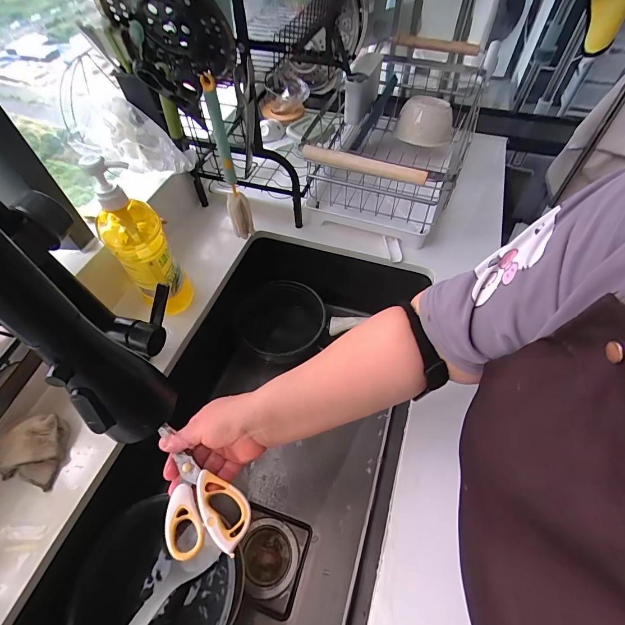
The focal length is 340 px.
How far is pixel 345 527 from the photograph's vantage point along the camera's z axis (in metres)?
0.577

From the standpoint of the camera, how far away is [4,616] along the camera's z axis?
376 millimetres

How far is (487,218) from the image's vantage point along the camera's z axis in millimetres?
1072

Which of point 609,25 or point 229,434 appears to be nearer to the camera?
point 229,434

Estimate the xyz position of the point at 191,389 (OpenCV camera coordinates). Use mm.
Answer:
(-333, 213, 940)

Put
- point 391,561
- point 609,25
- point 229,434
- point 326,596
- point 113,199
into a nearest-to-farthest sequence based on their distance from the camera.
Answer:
point 229,434 → point 391,561 → point 113,199 → point 326,596 → point 609,25

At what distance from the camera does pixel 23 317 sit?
16.0cm

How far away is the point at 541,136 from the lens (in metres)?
0.893

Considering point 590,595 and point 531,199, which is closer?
point 590,595

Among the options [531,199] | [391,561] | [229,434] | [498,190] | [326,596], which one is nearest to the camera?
[229,434]

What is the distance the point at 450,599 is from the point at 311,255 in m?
0.568

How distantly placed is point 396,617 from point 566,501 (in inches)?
11.07

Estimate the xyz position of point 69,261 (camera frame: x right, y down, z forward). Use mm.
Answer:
(-372, -79, 523)

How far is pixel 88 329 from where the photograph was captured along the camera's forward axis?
0.189 metres

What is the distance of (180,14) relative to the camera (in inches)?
16.36

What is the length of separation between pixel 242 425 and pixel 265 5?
2.410 ft

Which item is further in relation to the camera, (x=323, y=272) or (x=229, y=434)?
(x=323, y=272)

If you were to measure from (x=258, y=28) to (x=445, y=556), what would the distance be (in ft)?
2.922

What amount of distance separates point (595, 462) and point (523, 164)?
110.7 centimetres

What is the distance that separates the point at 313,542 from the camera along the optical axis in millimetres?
562

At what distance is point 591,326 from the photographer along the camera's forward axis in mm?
189

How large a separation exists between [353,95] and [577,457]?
728mm

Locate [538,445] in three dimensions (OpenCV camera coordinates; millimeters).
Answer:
(141, 83, 214)
